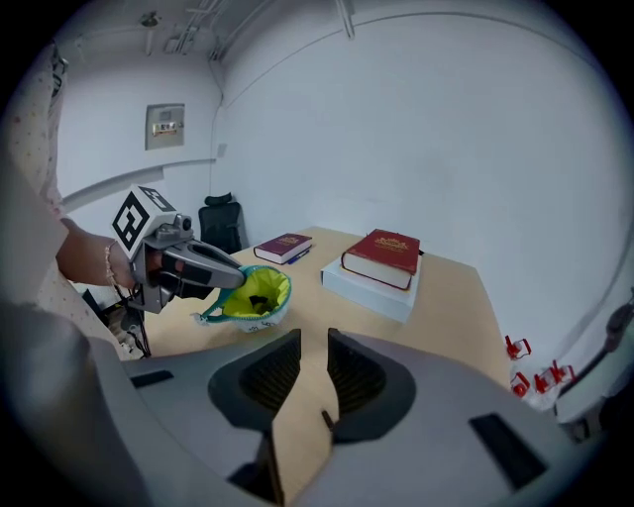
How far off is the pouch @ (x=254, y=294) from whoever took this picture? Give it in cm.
20.3
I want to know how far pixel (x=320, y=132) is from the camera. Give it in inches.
29.3
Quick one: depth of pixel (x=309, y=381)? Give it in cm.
20.8
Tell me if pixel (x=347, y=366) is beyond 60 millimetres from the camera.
Yes
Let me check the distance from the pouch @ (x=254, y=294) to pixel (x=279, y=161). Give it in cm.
113.7
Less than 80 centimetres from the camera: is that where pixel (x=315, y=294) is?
Yes
